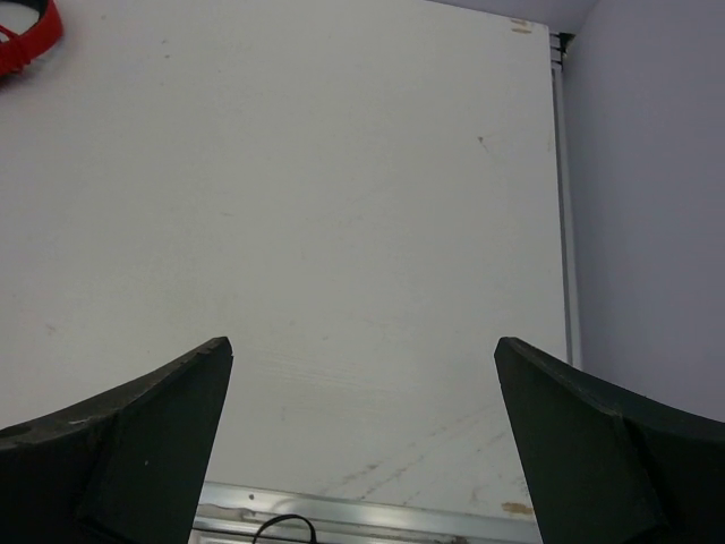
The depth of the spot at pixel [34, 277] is 0.448 m.
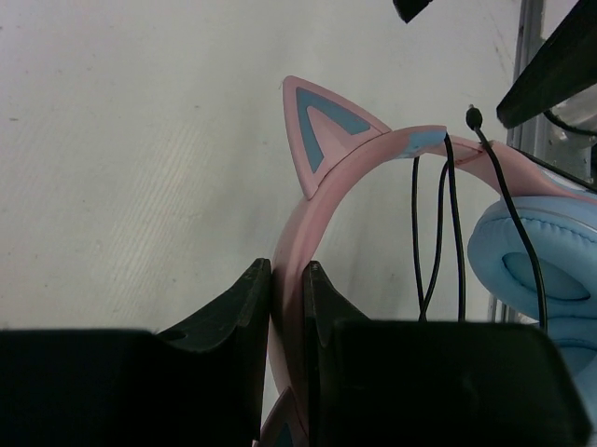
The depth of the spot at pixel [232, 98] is 0.312 m.
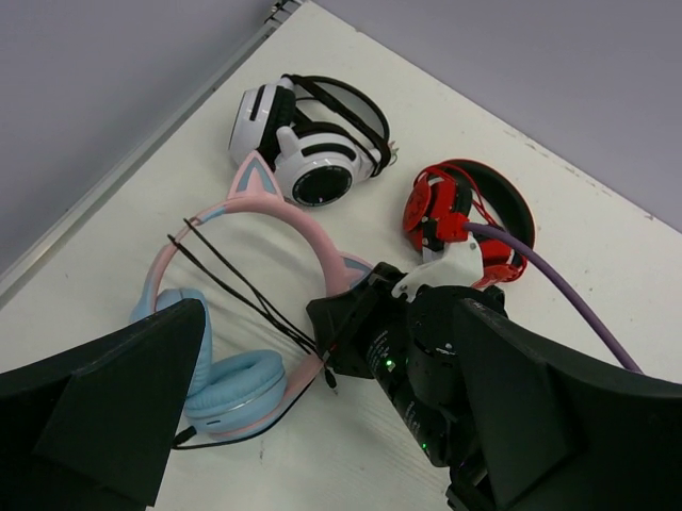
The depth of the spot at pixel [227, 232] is 0.446 m.
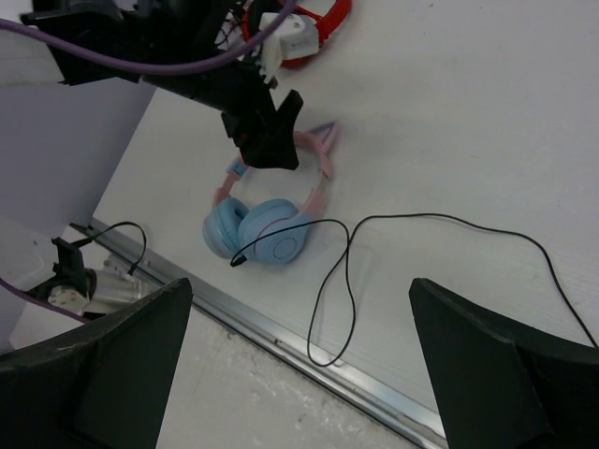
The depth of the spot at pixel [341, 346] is 0.420 m.
